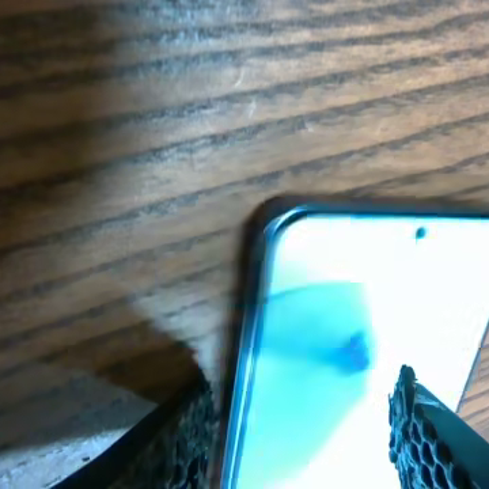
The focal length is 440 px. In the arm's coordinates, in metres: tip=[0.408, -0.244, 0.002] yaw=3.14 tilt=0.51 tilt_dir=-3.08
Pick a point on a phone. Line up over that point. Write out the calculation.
Phone: at (378, 273)
Going straight down, the gripper lands at: (294, 388)
Gap right in the image ~ 0.020 m
Gap up in the image ~ 0.024 m
Image right, in the arm's axes = (cos(yaw), sin(yaw)) = (cos(3.14), sin(3.14)) = (-1.000, 0.002)
Image up, in the arm's axes = (-sin(yaw), cos(yaw)) = (-0.002, -1.000)
Move = gap right * image right + gap up * image up = 0.020 * (-1.000, 0.002) + 0.024 * (-0.002, -1.000) = (-0.020, -0.024) m
Target = tip + move = (0.408, -0.244) + (-0.020, -0.024) = (0.388, -0.268) m
Distance to move = sqrt((-0.020)**2 + (-0.024)**2) = 0.031 m
Lined up before moving (within 0.02 m)? 0.031 >= 0.02, so no
